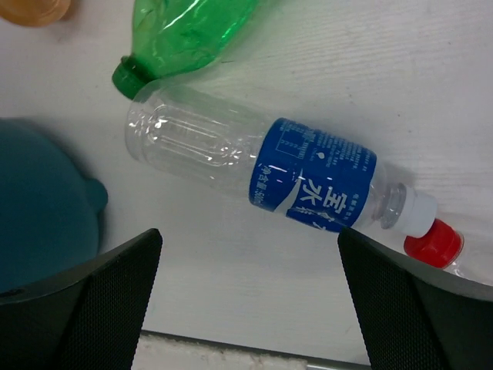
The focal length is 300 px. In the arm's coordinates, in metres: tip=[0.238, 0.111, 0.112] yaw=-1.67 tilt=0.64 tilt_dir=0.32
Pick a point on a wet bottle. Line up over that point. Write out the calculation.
Wet bottle: pixel (298, 171)
Where the gripper would land: (271, 198)
Offset right in the picture ≈ 0.016 m
Offset up in the picture ≈ 0.019 m
Picture right, in the arm's axes = (cos(yaw), sin(yaw)) = (cos(-1.67), sin(-1.67)) = (-0.099, -0.995)
Picture up, in the arm's axes = (-sin(yaw), cos(yaw)) = (0.995, -0.099)
Move = offset right · picture right + offset up · picture up = 0.016 · (-0.099, -0.995) + 0.019 · (0.995, -0.099) = (0.017, -0.018) m
New position = tip + move = (0.238, 0.111) + (0.017, -0.018) = (0.255, 0.093) m
Distance to move = √(0.017² + (-0.018)²) = 0.025 m
Lined up to begin with (within 0.02 m)? 0.025 ≥ 0.02, so no
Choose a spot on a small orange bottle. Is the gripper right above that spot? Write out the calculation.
Small orange bottle: pixel (33, 13)
Where the gripper would land: (271, 198)
Offset right in the picture ≈ -0.186 m
Offset up in the picture ≈ 0.121 m
Picture right, in the arm's axes = (cos(yaw), sin(yaw)) = (cos(-1.67), sin(-1.67)) = (-0.099, -0.995)
Picture up, in the arm's axes = (-sin(yaw), cos(yaw)) = (0.995, -0.099)
Move = offset right · picture right + offset up · picture up = -0.186 · (-0.099, -0.995) + 0.121 · (0.995, -0.099) = (0.139, 0.173) m
New position = tip + move = (0.238, 0.111) + (0.139, 0.173) = (0.377, 0.284) m
Distance to move = √(0.139² + 0.173²) = 0.222 m
Lined up (within 0.02 m)? 0.222 ≥ 0.02, so no
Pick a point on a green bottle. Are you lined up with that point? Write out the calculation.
Green bottle: pixel (180, 35)
Where the gripper would land: (271, 198)
Offset right in the picture ≈ -0.066 m
Offset up in the picture ≈ 0.100 m
Picture right, in the arm's axes = (cos(yaw), sin(yaw)) = (cos(-1.67), sin(-1.67)) = (-0.099, -0.995)
Picture up, in the arm's axes = (-sin(yaw), cos(yaw)) = (0.995, -0.099)
Move = offset right · picture right + offset up · picture up = -0.066 · (-0.099, -0.995) + 0.100 · (0.995, -0.099) = (0.106, 0.056) m
New position = tip + move = (0.238, 0.111) + (0.106, 0.056) = (0.344, 0.167) m
Distance to move = √(0.106² + 0.056²) = 0.120 m
Lined up (within 0.02 m)? 0.120 ≥ 0.02, so no
